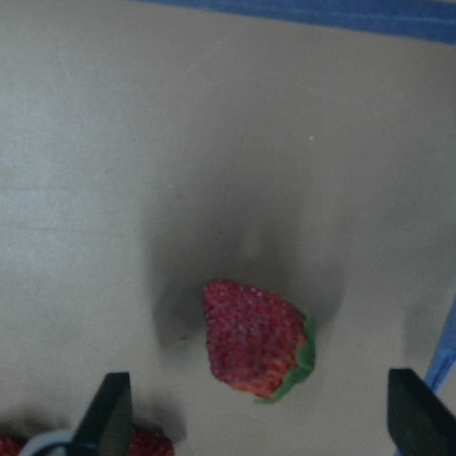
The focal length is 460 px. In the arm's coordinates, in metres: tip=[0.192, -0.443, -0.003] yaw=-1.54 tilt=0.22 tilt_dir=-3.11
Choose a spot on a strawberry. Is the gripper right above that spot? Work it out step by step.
Strawberry: at (261, 341)
Where the gripper would land: (256, 374)
Offset right in the image: about 0.000 m
Offset up in the image: about 0.032 m
Image right, in the arm's axes = (cos(yaw), sin(yaw)) = (cos(-1.54), sin(-1.54)) = (0.031, -1.000)
Image up, in the arm's axes = (-sin(yaw), cos(yaw)) = (1.000, 0.031)
Move = offset right * image right + offset up * image up = 0.000 * (0.031, -1.000) + 0.032 * (1.000, 0.031) = (0.032, 0.001) m
Goal = tip + move = (0.192, -0.443) + (0.032, 0.001) = (0.224, -0.442) m
Distance to move = sqrt(0.032^2 + 0.001^2) = 0.032 m
Lined up (within 0.02 m)? 0.032 >= 0.02, so no
